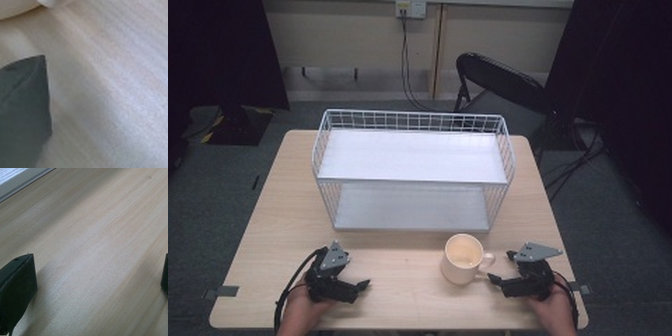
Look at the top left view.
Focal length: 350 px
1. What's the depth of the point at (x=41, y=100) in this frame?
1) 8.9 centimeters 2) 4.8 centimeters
1) 8.9 centimeters
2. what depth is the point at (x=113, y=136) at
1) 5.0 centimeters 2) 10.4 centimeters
2) 10.4 centimeters
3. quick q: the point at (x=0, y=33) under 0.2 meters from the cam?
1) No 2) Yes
2) Yes
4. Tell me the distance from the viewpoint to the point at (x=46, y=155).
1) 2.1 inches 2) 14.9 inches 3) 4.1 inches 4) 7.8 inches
3) 4.1 inches
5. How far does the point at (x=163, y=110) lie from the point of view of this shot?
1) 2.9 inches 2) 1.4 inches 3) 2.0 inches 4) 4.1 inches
4) 4.1 inches
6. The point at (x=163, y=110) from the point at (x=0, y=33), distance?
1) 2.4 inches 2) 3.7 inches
1) 2.4 inches
